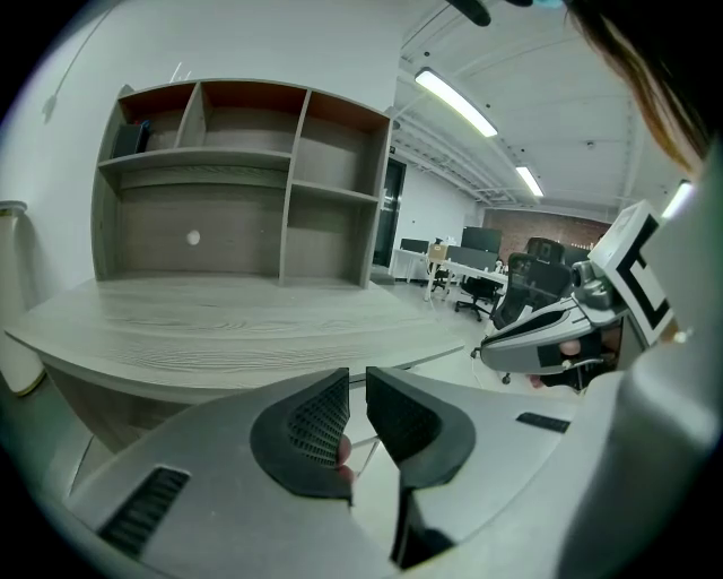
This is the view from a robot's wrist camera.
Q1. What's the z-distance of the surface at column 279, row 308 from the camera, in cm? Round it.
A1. ~31cm

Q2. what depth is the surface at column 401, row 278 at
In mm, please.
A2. ~3912mm

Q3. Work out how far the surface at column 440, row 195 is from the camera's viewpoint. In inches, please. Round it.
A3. ~145in

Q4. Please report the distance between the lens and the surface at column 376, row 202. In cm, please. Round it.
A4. ~46cm

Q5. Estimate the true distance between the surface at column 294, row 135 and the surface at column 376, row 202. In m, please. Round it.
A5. ~0.33m

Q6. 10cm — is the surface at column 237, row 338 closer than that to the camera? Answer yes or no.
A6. no

